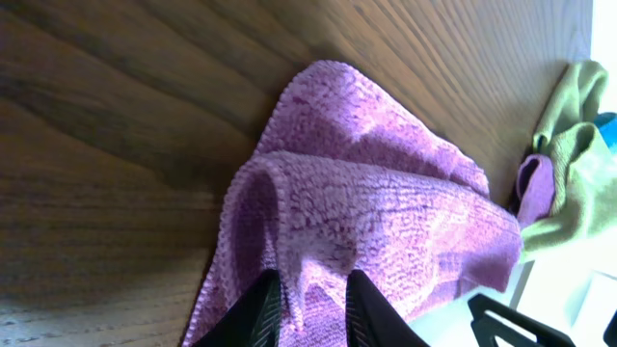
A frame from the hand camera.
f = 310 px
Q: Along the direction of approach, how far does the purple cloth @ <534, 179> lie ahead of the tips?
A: 27.9 cm.
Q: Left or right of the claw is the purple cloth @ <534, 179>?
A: Right.
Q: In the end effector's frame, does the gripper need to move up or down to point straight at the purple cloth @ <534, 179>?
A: Down.
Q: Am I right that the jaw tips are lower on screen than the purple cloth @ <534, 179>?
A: Yes.
